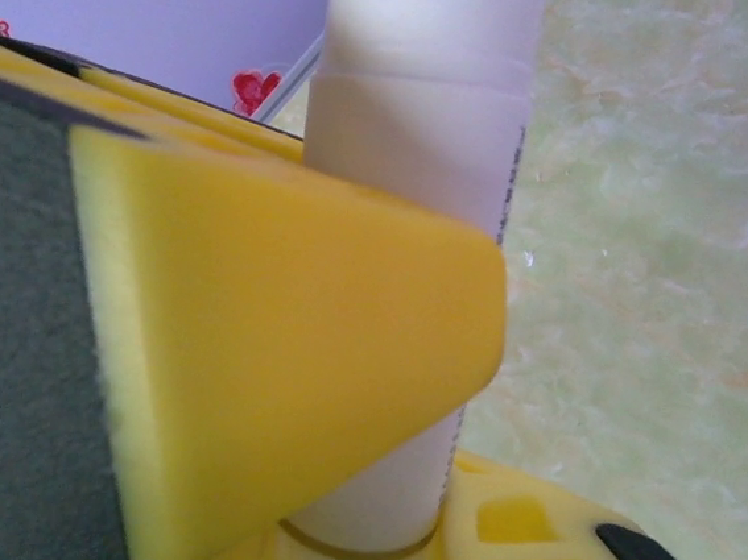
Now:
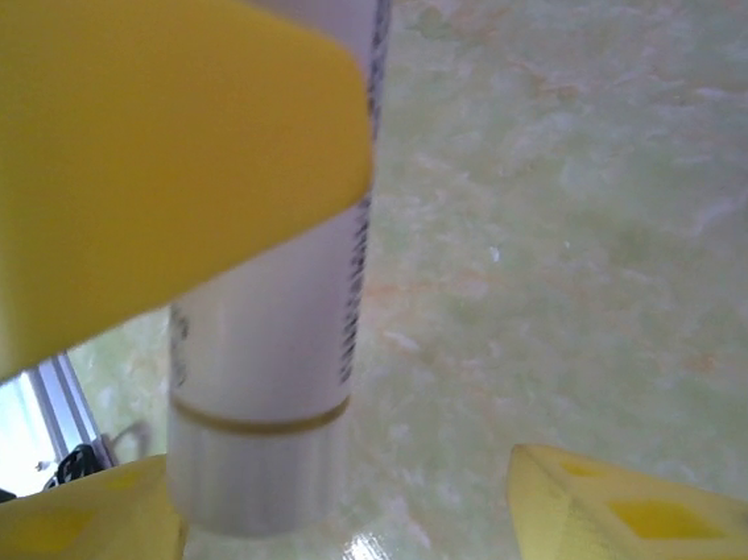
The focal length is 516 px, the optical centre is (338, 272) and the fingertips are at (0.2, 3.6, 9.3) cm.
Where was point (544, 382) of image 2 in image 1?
[575, 391]
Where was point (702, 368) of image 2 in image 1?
[742, 385]
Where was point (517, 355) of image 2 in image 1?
[549, 362]
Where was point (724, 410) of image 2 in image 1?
out of view
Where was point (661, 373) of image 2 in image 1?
[699, 388]
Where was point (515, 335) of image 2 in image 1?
[547, 342]
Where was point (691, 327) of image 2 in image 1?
[733, 343]
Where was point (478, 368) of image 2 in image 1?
[506, 373]
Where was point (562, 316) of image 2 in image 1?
[597, 325]
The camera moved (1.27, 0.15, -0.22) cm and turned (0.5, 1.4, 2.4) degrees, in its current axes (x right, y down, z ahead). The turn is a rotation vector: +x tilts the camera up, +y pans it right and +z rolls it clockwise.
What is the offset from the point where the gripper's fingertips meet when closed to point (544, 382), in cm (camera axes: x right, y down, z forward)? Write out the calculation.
In image 1: (575, 391)
Lens distortion: small, but the point shifts too little to triangulate reliably
Estimated depth ~ 30.9 cm
Right of the camera = (x - centre x) * depth / focal length = (544 - 338) * 30.9 / 516 = 12.3 cm
Down from the camera = (y - centre y) * depth / focal length = (382 - 272) * 30.9 / 516 = 6.6 cm
Offset = (right, down, depth) - fingertips = (12.3, 6.6, 30.9) - (0.2, 3.6, 9.3) = (12.1, 3.0, 21.6) cm
Is that point where the fingertips would close? no
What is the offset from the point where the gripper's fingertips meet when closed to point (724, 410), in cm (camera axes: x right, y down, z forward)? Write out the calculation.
In image 1: out of view, so can't triangulate
Estimated depth ~ 26.2 cm
Right of the camera ~ 19.9 cm
Down from the camera ~ 7.1 cm
Offset = (right, down, depth) - fingertips = (19.9, 7.1, 26.2) - (0.2, 3.6, 9.3) = (19.7, 3.5, 16.9) cm
Is that point where the fingertips would close? no
